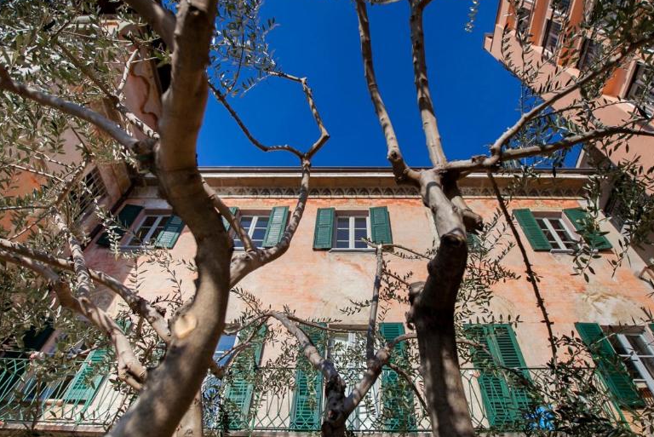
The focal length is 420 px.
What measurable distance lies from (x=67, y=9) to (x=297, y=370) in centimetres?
622

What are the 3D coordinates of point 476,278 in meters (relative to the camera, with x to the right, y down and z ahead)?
(2.26, 0.91, 6.28)

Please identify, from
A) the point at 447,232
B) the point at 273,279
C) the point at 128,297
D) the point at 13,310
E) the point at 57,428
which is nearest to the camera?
the point at 447,232

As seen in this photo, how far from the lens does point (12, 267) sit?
6.03 metres

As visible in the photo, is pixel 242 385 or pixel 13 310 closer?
pixel 13 310

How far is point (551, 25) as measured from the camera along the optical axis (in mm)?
16262

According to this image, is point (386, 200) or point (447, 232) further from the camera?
point (386, 200)

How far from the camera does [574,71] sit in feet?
48.7

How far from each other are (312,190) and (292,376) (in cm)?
769

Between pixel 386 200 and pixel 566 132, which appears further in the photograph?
pixel 386 200

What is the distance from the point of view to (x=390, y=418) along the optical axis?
5.85 m

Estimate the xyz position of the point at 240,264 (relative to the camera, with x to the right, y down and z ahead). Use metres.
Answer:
(-0.64, 0.35, 3.16)

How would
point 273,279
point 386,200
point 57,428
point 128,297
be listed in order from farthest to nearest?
point 386,200
point 273,279
point 57,428
point 128,297

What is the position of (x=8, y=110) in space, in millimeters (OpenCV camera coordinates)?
(-3430, -1157, 4803)

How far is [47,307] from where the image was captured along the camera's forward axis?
206 inches

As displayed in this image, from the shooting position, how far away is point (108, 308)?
1002 cm

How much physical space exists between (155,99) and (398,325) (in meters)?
11.2

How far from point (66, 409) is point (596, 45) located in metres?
9.93

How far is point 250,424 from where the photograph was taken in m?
7.10

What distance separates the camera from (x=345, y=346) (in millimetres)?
6870

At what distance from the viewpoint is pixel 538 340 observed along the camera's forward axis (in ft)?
29.2

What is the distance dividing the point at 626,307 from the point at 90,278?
10.8 meters

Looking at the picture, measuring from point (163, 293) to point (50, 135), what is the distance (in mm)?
5692
